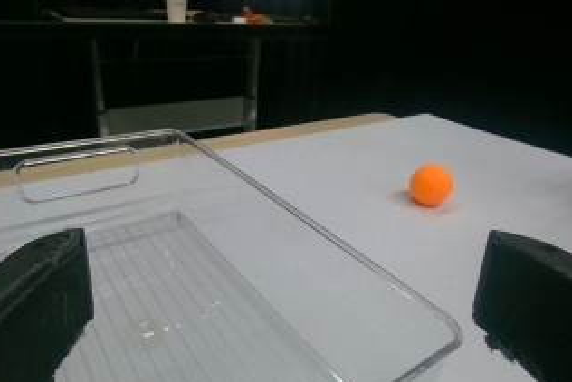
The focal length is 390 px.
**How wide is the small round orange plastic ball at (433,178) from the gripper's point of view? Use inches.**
1.7 in.

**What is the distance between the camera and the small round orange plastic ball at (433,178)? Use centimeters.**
38.7 cm.

